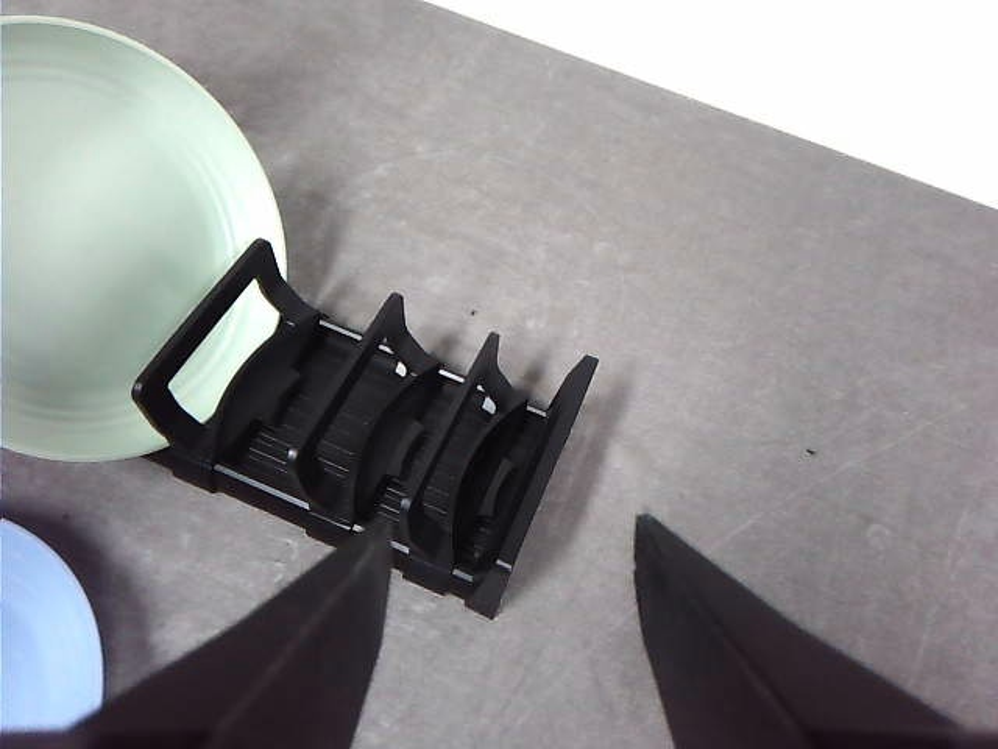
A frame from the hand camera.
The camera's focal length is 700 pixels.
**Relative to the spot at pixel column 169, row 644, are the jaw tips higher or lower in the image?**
Higher

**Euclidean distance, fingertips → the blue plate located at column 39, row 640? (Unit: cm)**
29.7 cm

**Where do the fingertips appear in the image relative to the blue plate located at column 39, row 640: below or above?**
Above

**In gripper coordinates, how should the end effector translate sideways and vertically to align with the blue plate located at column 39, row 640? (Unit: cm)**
21.0 cm left and 15.2 cm down

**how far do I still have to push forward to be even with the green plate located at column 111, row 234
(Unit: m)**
0.252 m

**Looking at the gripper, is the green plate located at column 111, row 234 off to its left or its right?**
Left

